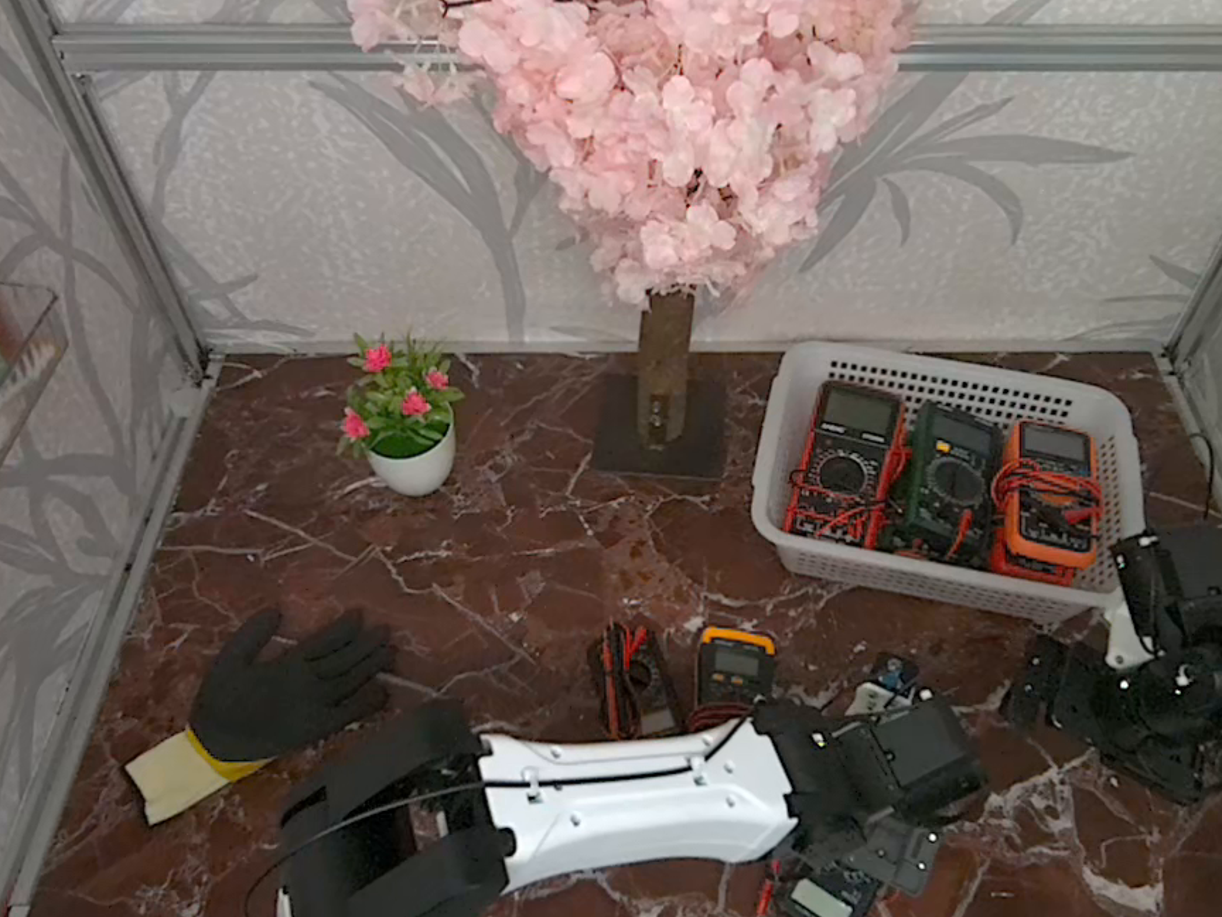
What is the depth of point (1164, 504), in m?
1.09
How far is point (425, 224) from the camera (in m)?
1.14
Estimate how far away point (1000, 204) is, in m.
1.13
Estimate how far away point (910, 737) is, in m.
0.63
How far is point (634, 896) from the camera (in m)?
0.84
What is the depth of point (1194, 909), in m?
0.84
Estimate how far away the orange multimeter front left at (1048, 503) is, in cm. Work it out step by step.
Edges: (992, 503), (1103, 503)
Actual size ≈ 10.1 cm
Size in the image = 1103 − 992 = 111 px
Focal length ≈ 1040 px
Depth = focal length × actual size ÷ size in the image = 1040 × 10.1 ÷ 111 = 94.6 cm
